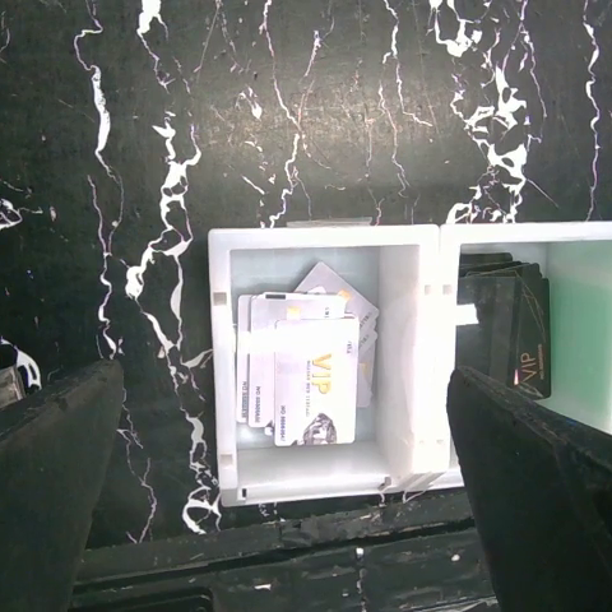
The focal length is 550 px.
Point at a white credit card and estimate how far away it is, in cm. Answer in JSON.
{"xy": [318, 356], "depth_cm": 35.9}
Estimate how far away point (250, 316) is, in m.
0.354
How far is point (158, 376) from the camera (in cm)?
36.5
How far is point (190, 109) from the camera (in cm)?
33.3
